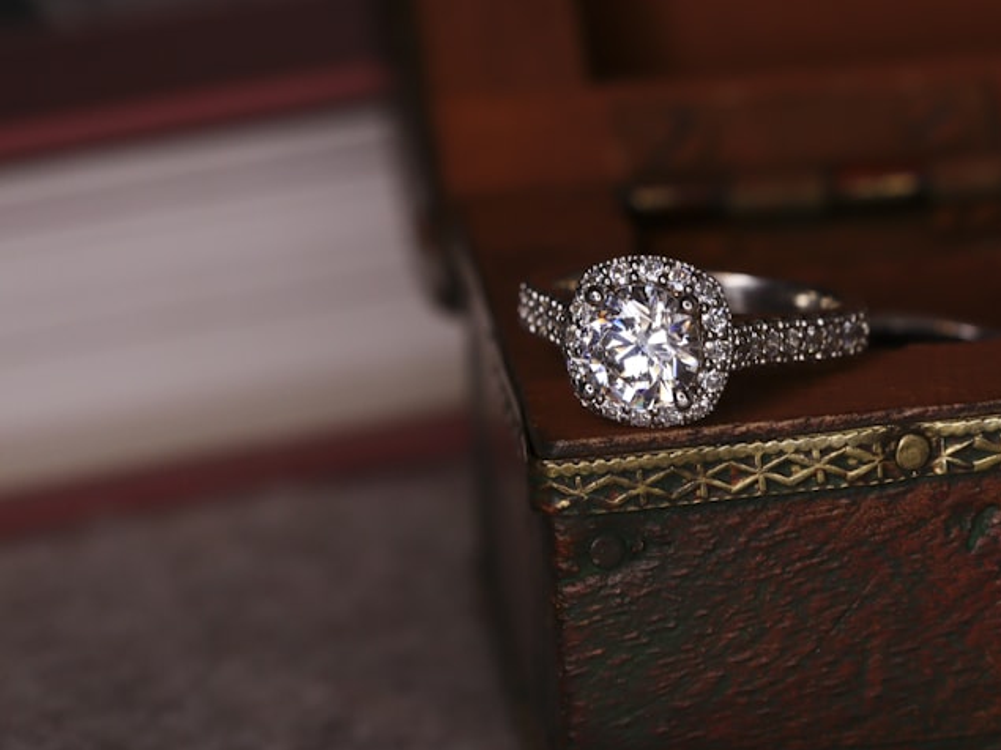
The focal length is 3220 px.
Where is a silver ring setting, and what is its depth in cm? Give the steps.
Position in the image: (681, 334)
Edge pixels: (530, 331), (867, 325)
Size in the image = √((867 - 530)² + (331 - 325)²) = 337 px
Physical size ≈ 1.9 cm
Distance = focal length · physical size / size in the image = 3220 · 1.9 / 337 = 18.2 cm
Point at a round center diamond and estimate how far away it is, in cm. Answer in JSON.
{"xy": [645, 349], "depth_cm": 18.1}
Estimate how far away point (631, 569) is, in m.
0.184
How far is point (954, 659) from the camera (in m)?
0.188
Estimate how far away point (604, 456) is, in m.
0.181
